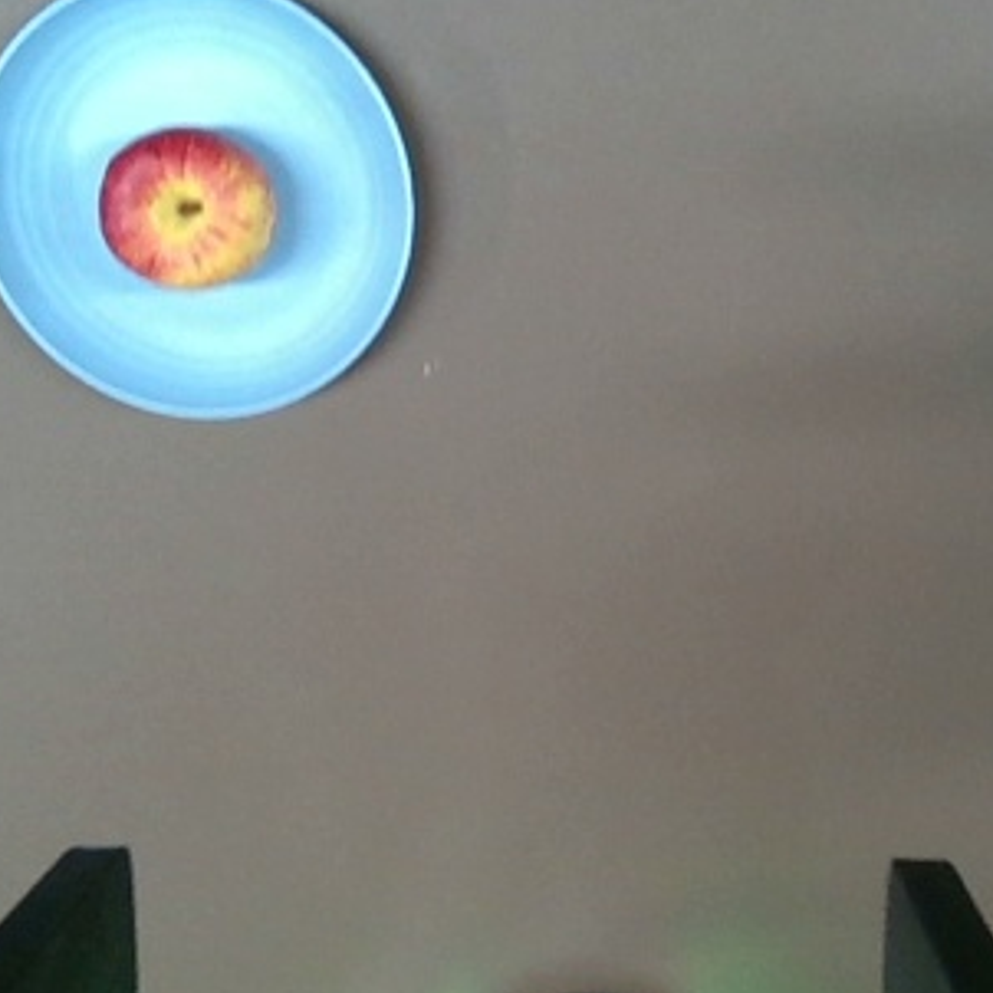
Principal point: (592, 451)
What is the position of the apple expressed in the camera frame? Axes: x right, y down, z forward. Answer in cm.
(-16.9, -10.7, 52.6)
